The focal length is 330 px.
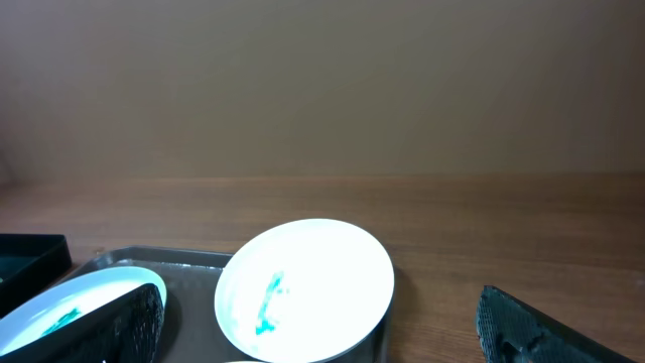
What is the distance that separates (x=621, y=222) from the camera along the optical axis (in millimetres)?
418

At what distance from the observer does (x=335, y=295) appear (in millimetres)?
341

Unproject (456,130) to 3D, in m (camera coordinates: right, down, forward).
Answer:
(0.234, -0.085, 0.559)

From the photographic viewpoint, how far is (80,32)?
62.3 centimetres

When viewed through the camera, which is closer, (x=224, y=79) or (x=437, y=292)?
(x=437, y=292)

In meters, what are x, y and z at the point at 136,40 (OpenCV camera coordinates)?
(-0.342, -0.261, 0.606)

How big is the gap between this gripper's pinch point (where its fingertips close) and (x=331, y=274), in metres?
0.280

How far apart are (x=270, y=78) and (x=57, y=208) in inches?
19.64

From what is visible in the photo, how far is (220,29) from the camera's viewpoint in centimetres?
56.6

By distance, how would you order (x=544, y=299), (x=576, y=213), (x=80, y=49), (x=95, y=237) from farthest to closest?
(x=80, y=49)
(x=95, y=237)
(x=576, y=213)
(x=544, y=299)

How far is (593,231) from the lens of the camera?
40.7 cm

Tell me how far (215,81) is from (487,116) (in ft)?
1.590

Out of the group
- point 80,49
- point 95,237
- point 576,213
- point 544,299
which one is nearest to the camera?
point 544,299

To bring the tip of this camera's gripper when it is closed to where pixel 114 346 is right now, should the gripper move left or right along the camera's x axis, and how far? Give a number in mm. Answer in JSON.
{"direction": "left", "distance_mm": 47}

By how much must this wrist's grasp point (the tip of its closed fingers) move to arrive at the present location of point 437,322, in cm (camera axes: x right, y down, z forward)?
(11.3, 10.0, 21.5)

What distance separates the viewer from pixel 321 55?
0.550m

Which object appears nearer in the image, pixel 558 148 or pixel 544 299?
pixel 544 299

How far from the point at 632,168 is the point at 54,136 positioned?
115.1cm

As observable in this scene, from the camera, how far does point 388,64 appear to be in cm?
53.4

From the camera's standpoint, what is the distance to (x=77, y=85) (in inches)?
26.65

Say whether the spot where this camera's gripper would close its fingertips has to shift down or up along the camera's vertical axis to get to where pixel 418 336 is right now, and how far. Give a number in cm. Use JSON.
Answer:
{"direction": "down", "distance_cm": 10.7}

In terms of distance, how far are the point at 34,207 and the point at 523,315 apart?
865 millimetres

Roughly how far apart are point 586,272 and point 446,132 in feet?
0.952

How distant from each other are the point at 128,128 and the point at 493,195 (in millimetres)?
723

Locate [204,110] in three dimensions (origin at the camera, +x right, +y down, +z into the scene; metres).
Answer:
(-0.227, -0.137, 0.641)

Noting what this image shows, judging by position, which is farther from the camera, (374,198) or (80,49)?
(80,49)

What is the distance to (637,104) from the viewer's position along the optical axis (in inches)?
19.20
